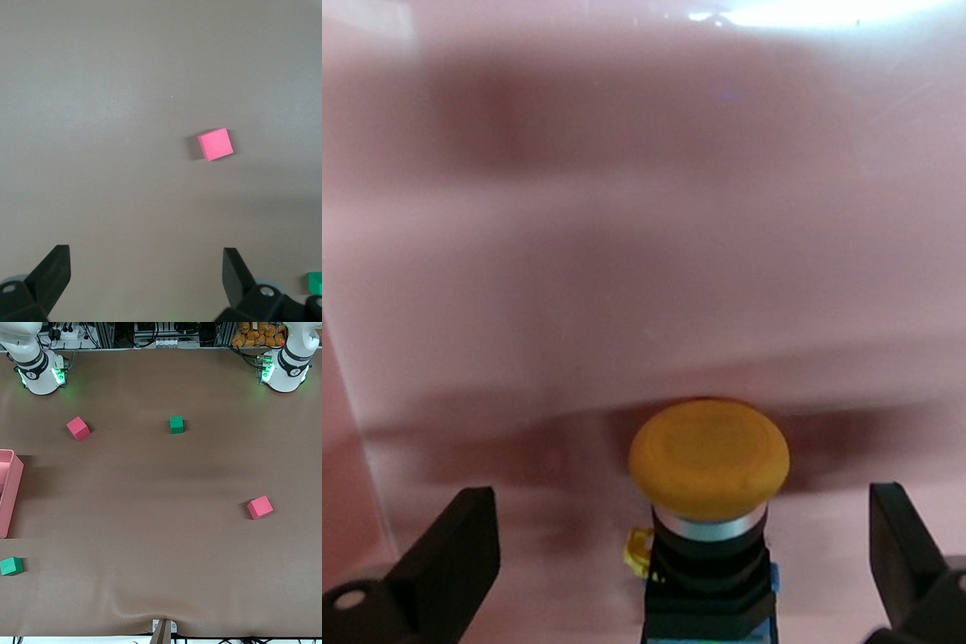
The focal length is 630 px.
Q: How far from the camera would you say the button at (708, 522) is, in inches? Round it.
A: Roughly 6 inches
